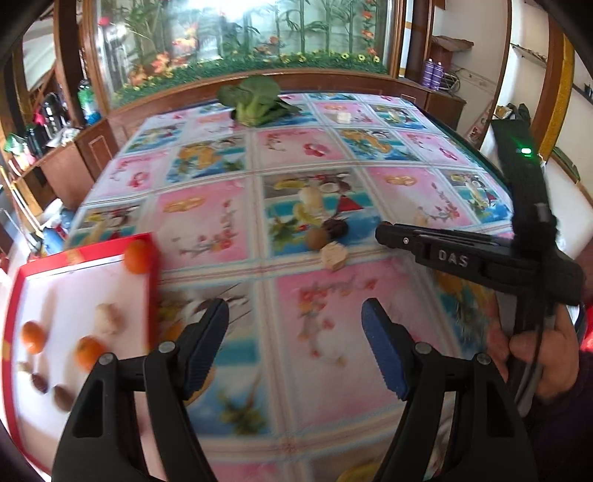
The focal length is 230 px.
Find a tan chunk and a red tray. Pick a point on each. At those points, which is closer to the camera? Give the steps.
Tan chunk: at (334, 256), depth ≈ 19.2 cm
Red tray: at (150, 281), depth ≈ 16.2 cm
Depths: 16.2 < 19.2
Closer to the camera: red tray
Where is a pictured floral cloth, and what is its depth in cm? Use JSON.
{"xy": [407, 148], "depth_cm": 35.5}
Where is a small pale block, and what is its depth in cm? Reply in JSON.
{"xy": [342, 117], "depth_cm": 39.2}
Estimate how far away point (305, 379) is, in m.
0.140
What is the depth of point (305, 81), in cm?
103.4
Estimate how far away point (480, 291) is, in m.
0.177
